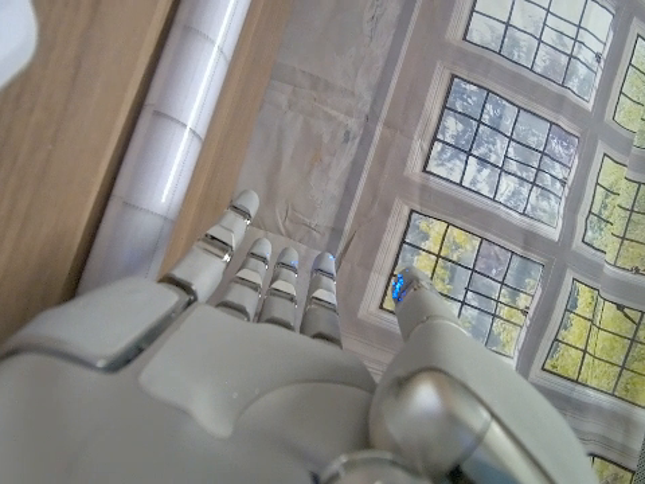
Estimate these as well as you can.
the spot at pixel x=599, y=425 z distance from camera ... 621 millimetres.
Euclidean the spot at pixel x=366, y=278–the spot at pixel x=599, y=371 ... 524 millimetres.
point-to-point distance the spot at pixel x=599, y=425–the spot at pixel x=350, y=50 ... 812 millimetres.
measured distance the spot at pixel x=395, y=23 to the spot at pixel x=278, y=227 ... 387 millimetres.
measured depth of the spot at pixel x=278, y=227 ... 497 millimetres.
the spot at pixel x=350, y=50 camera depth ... 531 millimetres.
